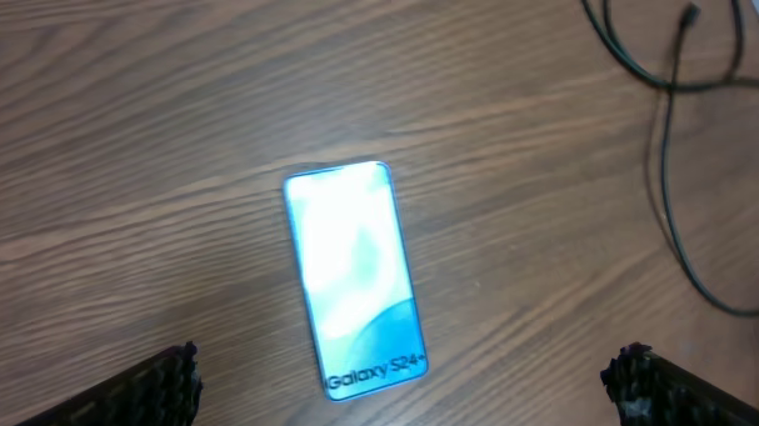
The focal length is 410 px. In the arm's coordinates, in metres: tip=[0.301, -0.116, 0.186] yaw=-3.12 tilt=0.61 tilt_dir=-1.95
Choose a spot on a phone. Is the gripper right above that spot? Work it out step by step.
Phone: at (339, 198)
Where the gripper would land: (318, 300)
Error right in the image ≈ 0.014 m
Error up in the image ≈ 0.071 m
Image right, in the arm's axes = (cos(yaw), sin(yaw)) = (cos(-3.12), sin(-3.12)) = (-1.000, -0.022)
Image up, in the arm's axes = (-sin(yaw), cos(yaw)) = (0.022, -1.000)
Move = error right × image right + error up × image up = 0.014 × (-1.000, -0.022) + 0.071 × (0.022, -1.000) = (-0.012, -0.071) m
Goal = tip + move = (0.301, -0.116) + (-0.012, -0.071) = (0.289, -0.187) m
Length of the move = √((-0.012)² + (-0.071)²) = 0.072 m
Lined up (within 0.02 m)? 0.072 ≥ 0.02, so no
